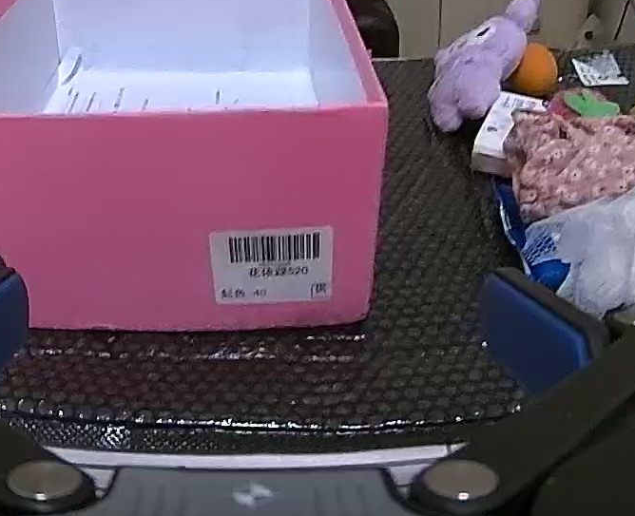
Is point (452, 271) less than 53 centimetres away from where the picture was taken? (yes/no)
yes
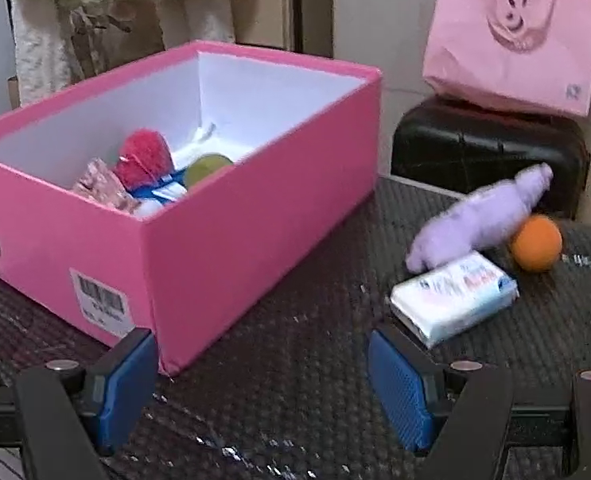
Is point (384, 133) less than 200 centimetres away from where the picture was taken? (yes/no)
yes
